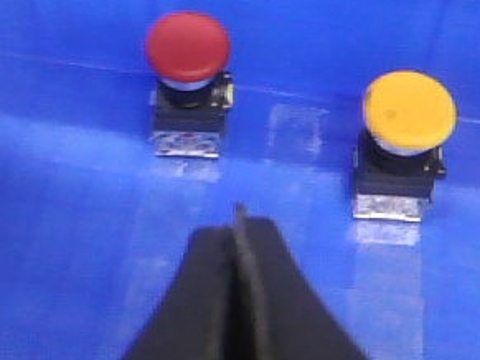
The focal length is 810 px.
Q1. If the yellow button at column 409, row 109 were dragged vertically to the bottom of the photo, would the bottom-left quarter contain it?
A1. No.

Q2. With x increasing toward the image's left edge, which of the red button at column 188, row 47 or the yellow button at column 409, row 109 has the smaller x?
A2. The yellow button.

